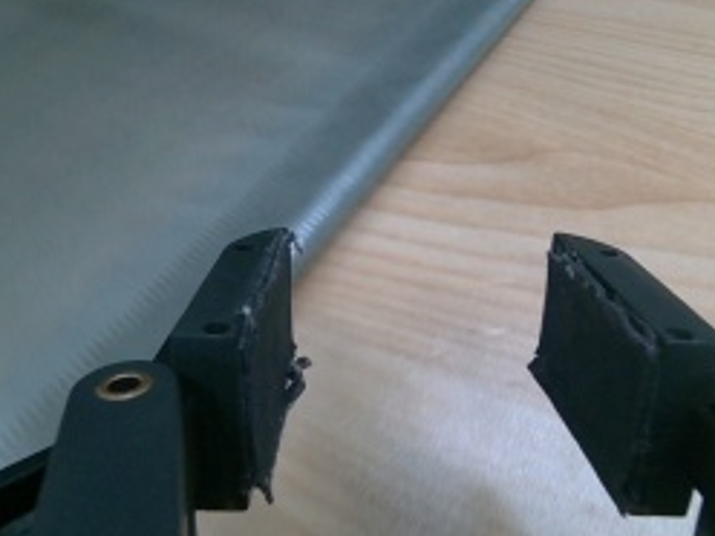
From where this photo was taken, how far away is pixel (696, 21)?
About 8.9 inches from the camera.
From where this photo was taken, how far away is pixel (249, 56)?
About 8.7 inches from the camera.
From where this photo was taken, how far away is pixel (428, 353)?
About 5.8 inches from the camera.
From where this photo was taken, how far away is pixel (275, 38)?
About 9.0 inches from the camera.
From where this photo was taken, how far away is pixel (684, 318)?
About 3.0 inches from the camera.
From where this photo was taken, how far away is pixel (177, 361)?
About 2.9 inches from the camera.
